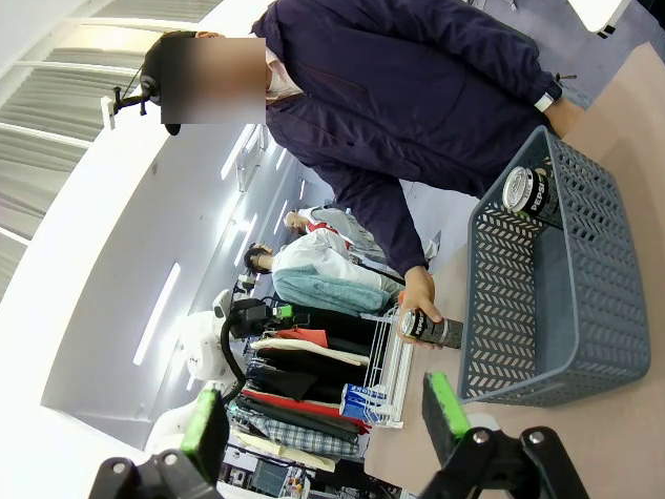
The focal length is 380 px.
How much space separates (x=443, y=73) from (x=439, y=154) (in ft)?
0.52

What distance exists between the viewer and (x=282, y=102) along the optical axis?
704 mm

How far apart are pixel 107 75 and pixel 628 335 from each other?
3577 mm

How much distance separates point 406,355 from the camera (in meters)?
1.09

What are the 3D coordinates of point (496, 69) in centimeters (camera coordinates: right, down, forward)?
(26.7, -29.5, 53.5)

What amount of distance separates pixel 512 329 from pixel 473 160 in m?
0.33

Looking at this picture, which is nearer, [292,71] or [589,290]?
[589,290]

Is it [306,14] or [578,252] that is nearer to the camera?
[578,252]

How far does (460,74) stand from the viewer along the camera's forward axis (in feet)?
1.91

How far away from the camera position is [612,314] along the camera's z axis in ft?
0.94

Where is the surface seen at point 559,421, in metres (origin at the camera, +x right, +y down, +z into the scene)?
(0.287, 0.216, 0.385)

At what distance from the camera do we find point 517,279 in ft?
1.75

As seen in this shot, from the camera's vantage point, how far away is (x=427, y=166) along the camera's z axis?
2.310 feet

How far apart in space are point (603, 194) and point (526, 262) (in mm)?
204

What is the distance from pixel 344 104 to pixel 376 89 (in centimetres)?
7.1

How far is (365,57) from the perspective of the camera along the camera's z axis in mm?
587

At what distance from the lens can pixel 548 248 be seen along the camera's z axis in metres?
0.54

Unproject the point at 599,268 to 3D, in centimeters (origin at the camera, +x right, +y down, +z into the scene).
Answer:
(25.9, 1.7, 30.6)

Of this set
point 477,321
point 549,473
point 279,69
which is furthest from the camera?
point 279,69

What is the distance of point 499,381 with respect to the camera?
45.4 cm

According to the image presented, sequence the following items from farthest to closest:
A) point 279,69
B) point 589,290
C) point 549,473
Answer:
1. point 279,69
2. point 589,290
3. point 549,473

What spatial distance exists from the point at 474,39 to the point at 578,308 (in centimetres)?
44.6

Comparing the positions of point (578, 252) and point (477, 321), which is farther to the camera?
point (477, 321)
